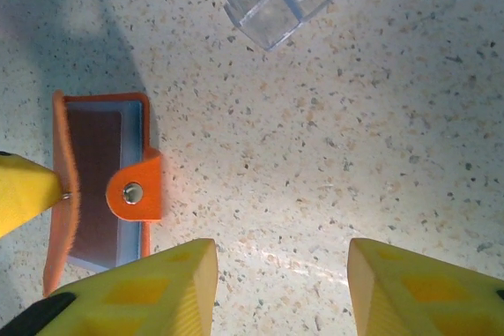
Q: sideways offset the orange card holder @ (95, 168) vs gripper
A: left: 10.5 cm
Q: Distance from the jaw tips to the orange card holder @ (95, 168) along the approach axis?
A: 9.6 cm
